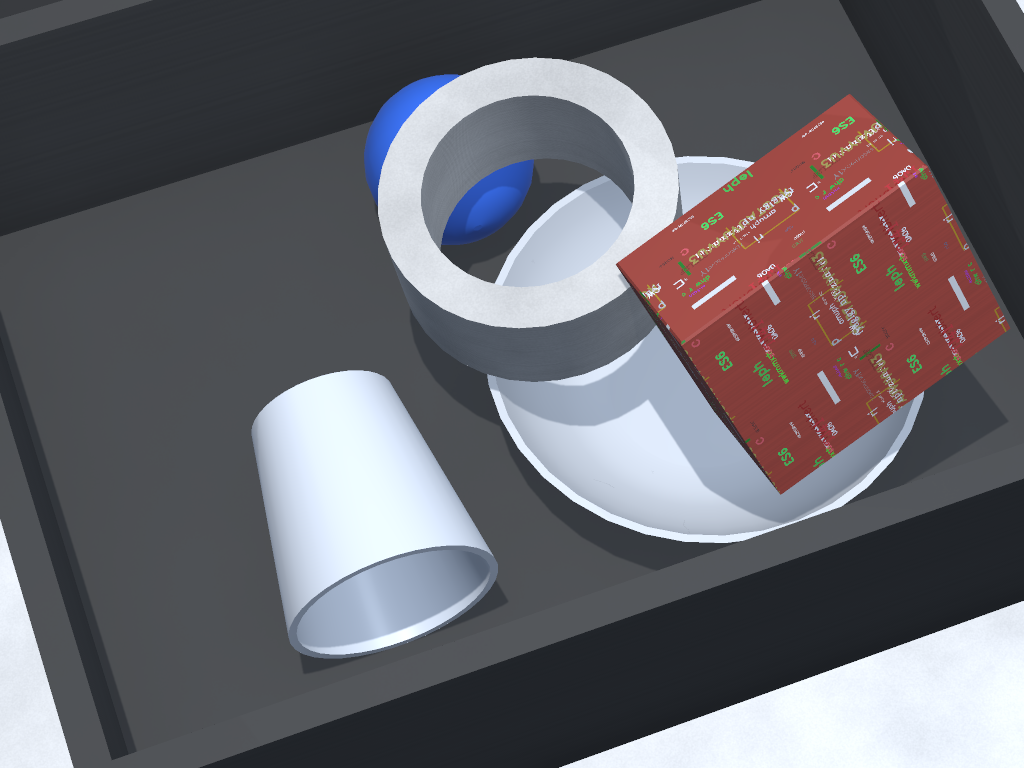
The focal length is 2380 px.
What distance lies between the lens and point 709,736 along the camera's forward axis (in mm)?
860

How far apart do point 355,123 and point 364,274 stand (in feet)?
0.236

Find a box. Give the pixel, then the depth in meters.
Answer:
(817, 291), 0.784 meters

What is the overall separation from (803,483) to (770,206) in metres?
0.137

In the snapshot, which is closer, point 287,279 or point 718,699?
point 718,699

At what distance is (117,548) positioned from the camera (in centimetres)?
89.5

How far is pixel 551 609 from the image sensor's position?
29.72 inches

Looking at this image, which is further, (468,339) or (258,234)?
(258,234)

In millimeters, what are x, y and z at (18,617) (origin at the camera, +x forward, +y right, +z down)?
(886, -184, 87)

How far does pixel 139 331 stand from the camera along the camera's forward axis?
3.084 ft

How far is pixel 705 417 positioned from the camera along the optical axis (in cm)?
91.4

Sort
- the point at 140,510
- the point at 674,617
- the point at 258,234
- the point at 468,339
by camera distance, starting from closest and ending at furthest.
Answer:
1. the point at 674,617
2. the point at 468,339
3. the point at 140,510
4. the point at 258,234

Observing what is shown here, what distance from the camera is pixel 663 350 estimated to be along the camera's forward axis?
36.56 inches

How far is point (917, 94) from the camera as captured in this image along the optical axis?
96.0cm

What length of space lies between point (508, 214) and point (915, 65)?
0.576ft

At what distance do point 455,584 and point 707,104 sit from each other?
0.806 ft

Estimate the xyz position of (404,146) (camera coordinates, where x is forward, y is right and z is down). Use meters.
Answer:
(0.852, -0.039, -0.085)

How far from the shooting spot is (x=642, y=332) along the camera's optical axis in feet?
2.821
